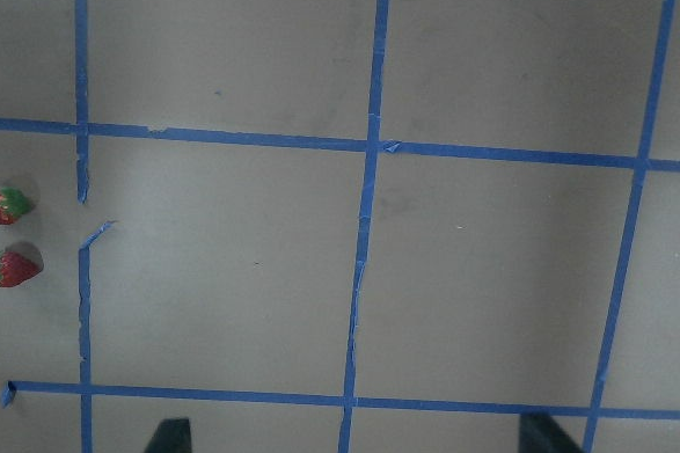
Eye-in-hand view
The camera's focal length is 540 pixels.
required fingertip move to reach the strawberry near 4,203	left 261 mm / up 54 mm / forward 274 mm
